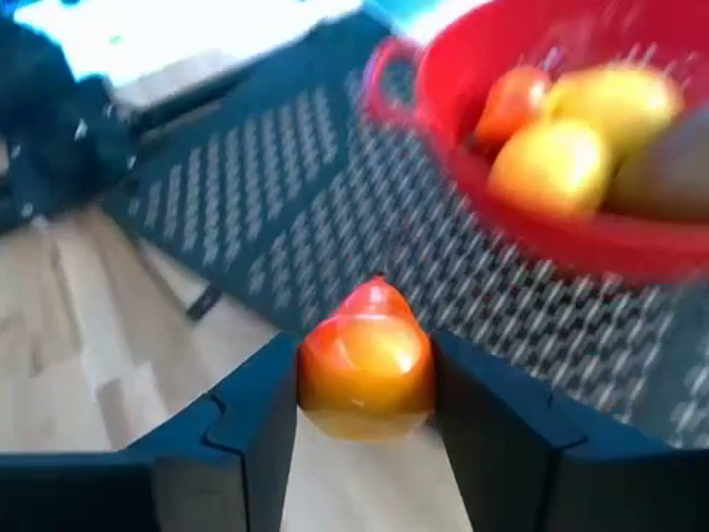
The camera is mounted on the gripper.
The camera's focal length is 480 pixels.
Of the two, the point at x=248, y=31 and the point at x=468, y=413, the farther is the point at x=248, y=31.
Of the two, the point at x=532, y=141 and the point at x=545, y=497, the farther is the point at x=532, y=141.
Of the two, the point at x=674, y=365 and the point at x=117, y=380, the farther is the point at x=117, y=380.
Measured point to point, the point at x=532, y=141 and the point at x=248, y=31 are 56 cm apart.
